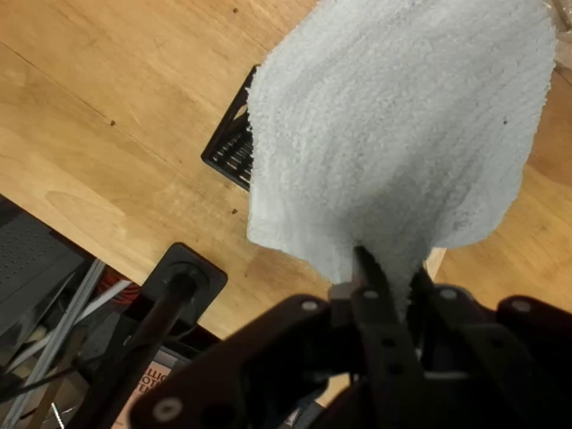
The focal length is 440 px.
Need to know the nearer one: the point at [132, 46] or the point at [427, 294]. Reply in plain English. It's the point at [427, 294].
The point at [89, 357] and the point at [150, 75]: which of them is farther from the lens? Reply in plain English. The point at [89, 357] is further away.
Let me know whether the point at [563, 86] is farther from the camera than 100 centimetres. No
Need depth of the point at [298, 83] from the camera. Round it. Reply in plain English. About 15 centimetres.
